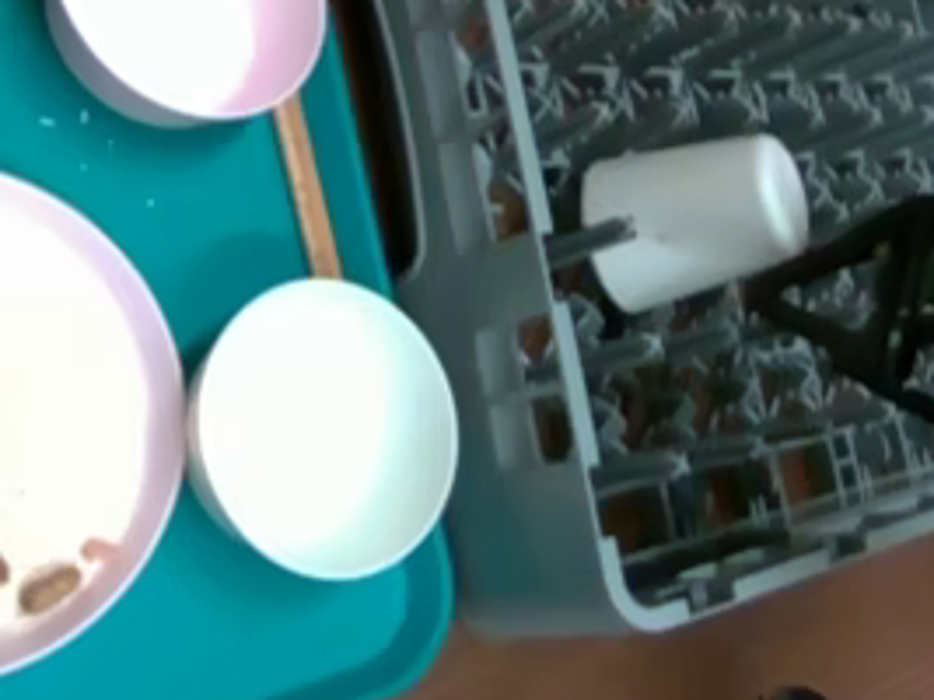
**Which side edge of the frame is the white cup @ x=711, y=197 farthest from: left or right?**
Left.

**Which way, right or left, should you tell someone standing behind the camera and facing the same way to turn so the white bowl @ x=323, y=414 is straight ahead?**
Left.

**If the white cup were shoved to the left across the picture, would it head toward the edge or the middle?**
The middle.

